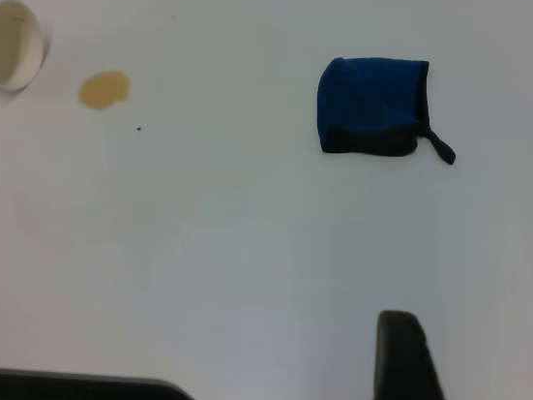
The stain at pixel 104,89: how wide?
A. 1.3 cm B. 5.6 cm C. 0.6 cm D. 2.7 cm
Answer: B. 5.6 cm
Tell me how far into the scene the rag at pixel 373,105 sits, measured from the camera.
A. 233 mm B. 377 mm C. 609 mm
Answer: C. 609 mm
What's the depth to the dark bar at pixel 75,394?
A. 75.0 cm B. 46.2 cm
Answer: B. 46.2 cm
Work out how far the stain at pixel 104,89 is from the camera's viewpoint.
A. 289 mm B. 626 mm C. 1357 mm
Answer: B. 626 mm
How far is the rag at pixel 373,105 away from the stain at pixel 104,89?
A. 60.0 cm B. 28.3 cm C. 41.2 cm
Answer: B. 28.3 cm
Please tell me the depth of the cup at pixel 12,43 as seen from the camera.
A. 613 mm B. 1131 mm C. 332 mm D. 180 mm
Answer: A. 613 mm
